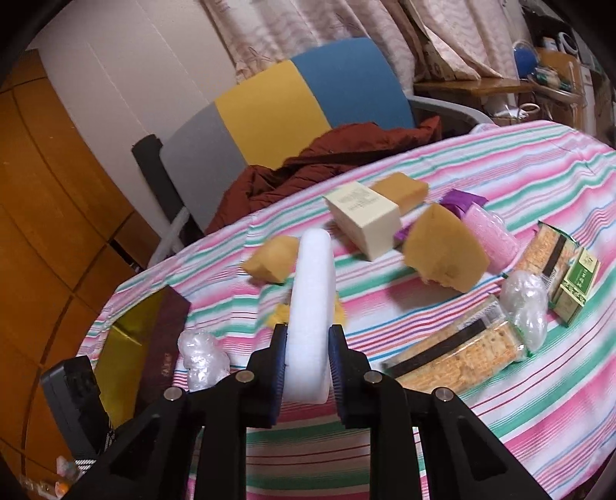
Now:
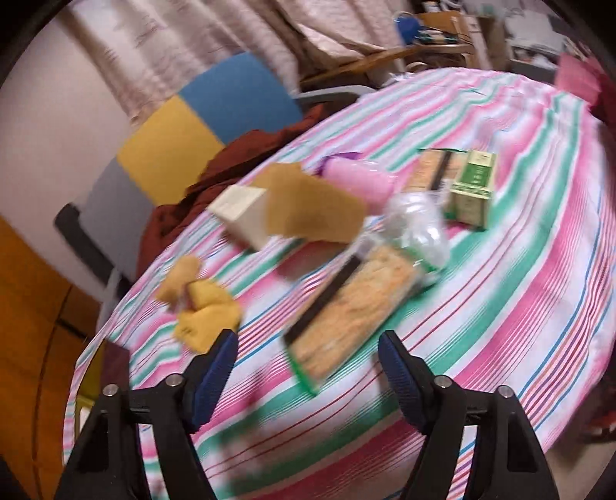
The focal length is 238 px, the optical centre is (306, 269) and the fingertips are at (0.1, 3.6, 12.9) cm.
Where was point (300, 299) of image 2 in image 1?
[408, 331]
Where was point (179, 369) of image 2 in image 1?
[251, 348]
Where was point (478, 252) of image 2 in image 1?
[557, 346]
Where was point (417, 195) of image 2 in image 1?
[536, 279]
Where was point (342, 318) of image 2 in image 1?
[454, 371]
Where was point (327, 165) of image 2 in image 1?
[464, 207]
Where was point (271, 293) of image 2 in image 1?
[380, 312]
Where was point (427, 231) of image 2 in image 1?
[537, 320]
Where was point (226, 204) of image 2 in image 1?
[349, 203]
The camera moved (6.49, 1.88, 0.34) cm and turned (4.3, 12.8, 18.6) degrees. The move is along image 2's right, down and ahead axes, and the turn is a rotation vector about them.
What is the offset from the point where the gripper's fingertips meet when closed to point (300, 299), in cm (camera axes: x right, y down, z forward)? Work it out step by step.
In image 1: (408, 331)
Lens distortion: too large to triangulate
Depth ≈ 19.6 cm
Right of the camera = (x - centre x) × depth / focal length = (300 - 306) × 19.6 / 238 = -0.5 cm
Down from the camera = (y - centre y) × depth / focal length = (299 - 269) × 19.6 / 238 = 2.5 cm
From the fingertips = (right, down, depth) - fingertips = (-0.5, 2.5, 19.6) - (0.1, 3.6, 12.9) = (-0.6, -1.1, 6.7) cm
Between the fingers? no
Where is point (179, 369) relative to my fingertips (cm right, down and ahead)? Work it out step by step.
In image 1: (251, 348)
Lens distortion: too large to triangulate
Depth ≈ 22.9 cm
Right of the camera ≈ -14.6 cm
Down from the camera ≈ 11.6 cm
From the fingertips = (right, down, depth) - fingertips = (-14.6, 11.6, 22.9) - (0.1, 3.6, 12.9) = (-14.7, 8.0, 10.0) cm
Between the fingers? no
